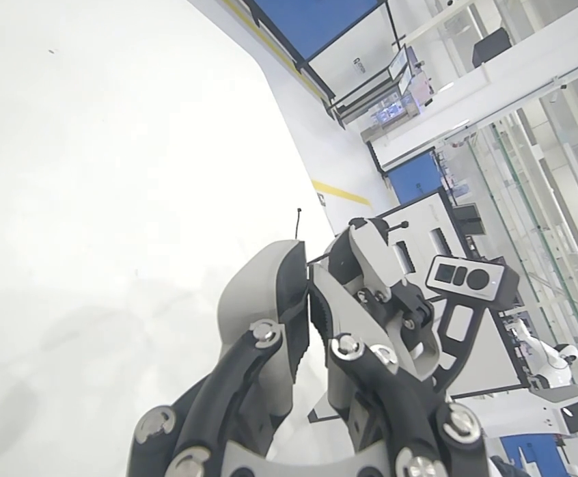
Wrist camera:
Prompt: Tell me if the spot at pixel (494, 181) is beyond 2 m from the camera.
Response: Yes.

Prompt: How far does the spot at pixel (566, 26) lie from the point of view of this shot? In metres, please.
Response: 2.83

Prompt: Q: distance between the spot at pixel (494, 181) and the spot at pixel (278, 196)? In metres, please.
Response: 4.92

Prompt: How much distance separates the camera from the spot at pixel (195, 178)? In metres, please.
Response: 0.32

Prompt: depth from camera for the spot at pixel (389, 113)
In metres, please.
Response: 4.24

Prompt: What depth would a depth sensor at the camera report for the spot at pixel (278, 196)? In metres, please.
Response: 0.46

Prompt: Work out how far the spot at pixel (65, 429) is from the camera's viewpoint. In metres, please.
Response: 0.15

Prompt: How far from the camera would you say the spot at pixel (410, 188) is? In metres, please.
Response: 4.40

